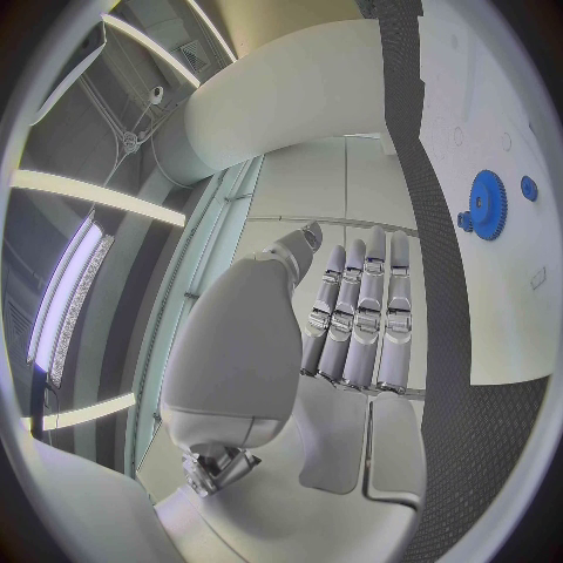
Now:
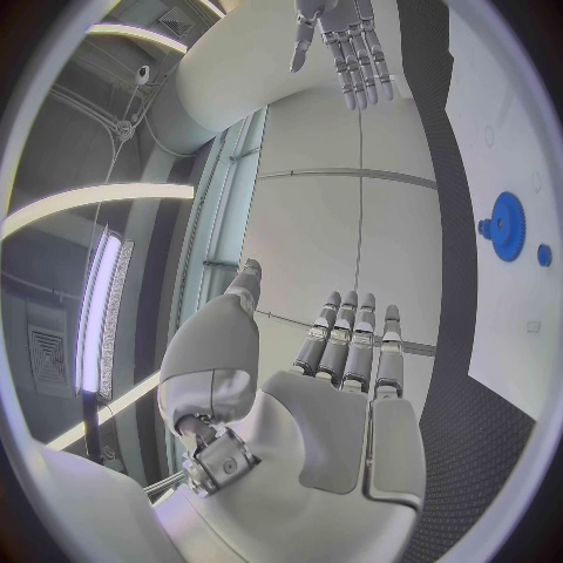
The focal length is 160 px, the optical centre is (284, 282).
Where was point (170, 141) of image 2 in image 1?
[171, 167]
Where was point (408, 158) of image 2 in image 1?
[390, 209]
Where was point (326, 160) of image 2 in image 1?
[313, 208]
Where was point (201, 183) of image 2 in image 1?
[193, 215]
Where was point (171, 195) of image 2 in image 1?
[164, 218]
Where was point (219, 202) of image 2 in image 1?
[209, 238]
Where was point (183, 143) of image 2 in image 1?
[182, 173]
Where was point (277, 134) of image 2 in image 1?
[270, 181]
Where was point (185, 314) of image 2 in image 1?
[160, 343]
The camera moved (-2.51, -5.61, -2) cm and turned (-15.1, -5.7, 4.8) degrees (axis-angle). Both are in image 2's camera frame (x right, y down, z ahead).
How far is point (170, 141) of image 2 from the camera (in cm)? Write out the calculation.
Match in image 1: (171, 167)
Lens distortion: too large to triangulate
Depth by eye ~ 120.5 cm
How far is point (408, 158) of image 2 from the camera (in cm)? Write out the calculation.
Match in image 1: (390, 209)
Lens distortion: too large to triangulate
Depth by eye ~ 81.1 cm
